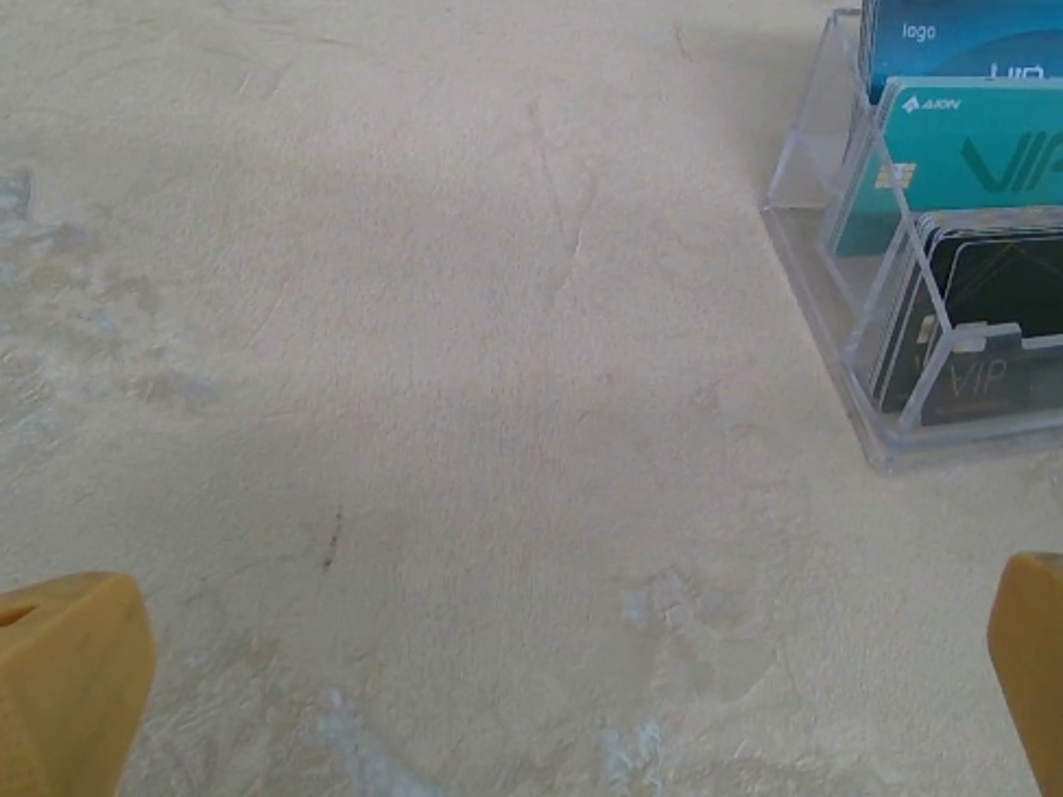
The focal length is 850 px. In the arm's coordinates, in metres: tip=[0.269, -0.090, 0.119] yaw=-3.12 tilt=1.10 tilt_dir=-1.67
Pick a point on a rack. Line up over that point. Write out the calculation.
Rack: at (826, 243)
Going straight down, the gripper lands at: (441, 745)
Gap right in the image ≈ 0.100 m
Gap up in the image ≈ 0.134 m
Image right, in the arm's axes = (cos(yaw), sin(yaw)) = (cos(-3.12), sin(-3.12)) = (-1.000, -0.022)
Image up, in the arm's axes = (-sin(yaw), cos(yaw)) = (0.022, -1.000)
Move = gap right × image right + gap up × image up = 0.100 × (-1.000, -0.022) + 0.134 × (0.022, -1.000) = (-0.097, -0.136) m
Goal = tip + move = (0.269, -0.090) + (-0.097, -0.136) = (0.172, -0.226) m
Length of the move = √((-0.097)² + (-0.136)²) = 0.167 m
Lined up before moving (within 0.02 m)? 0.167 ≥ 0.02, so no
